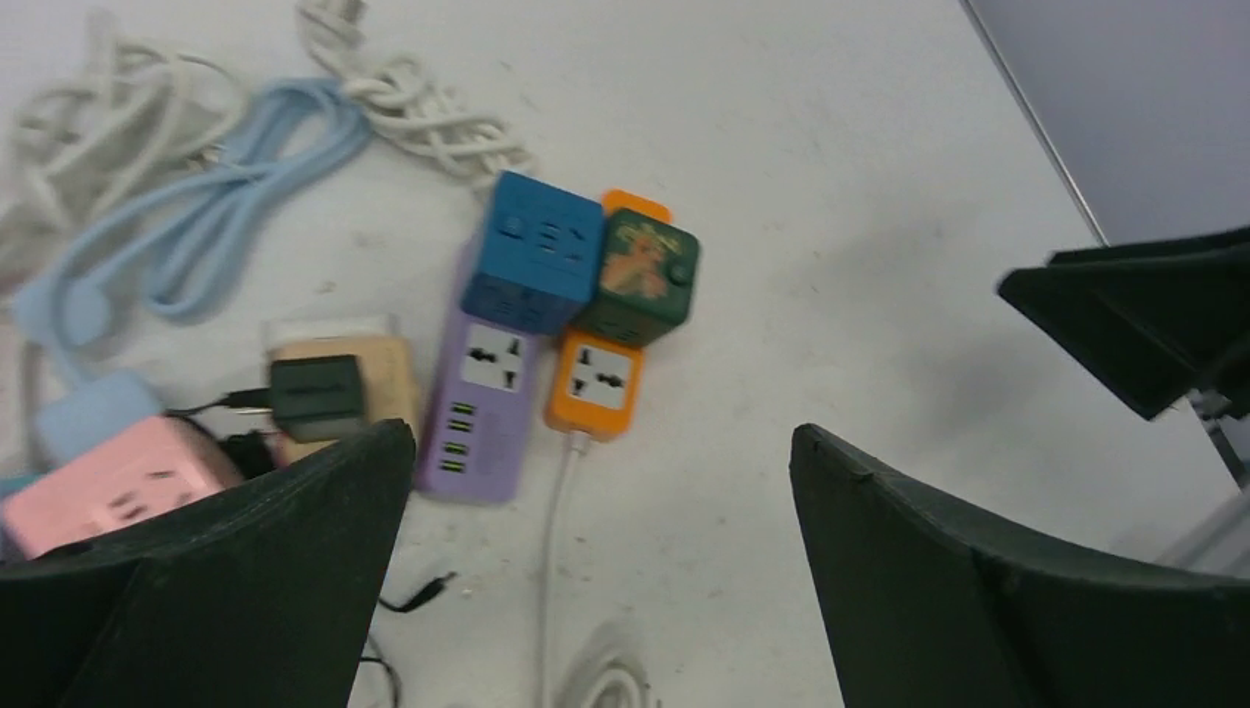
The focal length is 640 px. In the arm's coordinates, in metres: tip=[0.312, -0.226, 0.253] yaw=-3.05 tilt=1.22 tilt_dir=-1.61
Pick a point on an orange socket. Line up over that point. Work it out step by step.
Orange socket: pixel (600, 365)
Going straight down, the gripper lands at: (479, 514)
Error right in the image ≈ 0.062 m
Error up in the image ≈ 0.087 m
Image right, in the arm's axes = (cos(yaw), sin(yaw)) = (cos(-3.05), sin(-3.05)) = (-0.996, -0.091)
Image up, in the arm's axes = (-sin(yaw), cos(yaw)) = (0.091, -0.996)
Move = error right × image right + error up × image up = 0.062 × (-0.996, -0.091) + 0.087 × (0.091, -0.996) = (-0.054, -0.092) m
Target = tip + move = (0.312, -0.226) + (-0.054, -0.092) = (0.258, -0.318) m
Distance to move = √((-0.054)² + (-0.092)²) = 0.107 m
Already lined up (within 0.02 m)? 0.107 ≥ 0.02, so no
